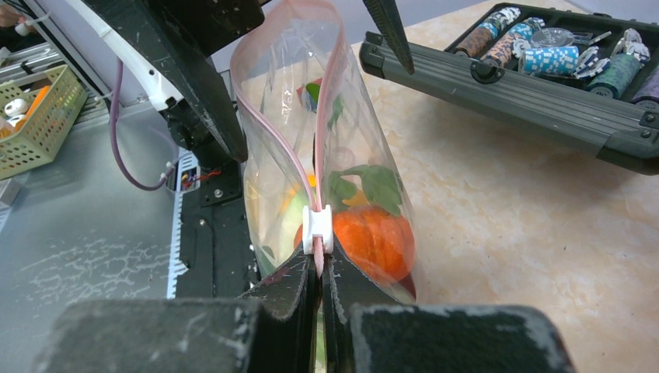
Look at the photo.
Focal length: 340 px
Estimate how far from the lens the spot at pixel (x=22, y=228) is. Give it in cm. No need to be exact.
Roughly 60 cm

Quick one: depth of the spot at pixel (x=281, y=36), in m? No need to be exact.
Roughly 0.19 m

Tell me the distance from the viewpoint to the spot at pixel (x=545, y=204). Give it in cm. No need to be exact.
Roughly 42 cm

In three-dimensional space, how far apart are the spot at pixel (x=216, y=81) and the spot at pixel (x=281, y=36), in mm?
Roughly 45 mm

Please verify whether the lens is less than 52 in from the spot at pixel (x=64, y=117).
Yes

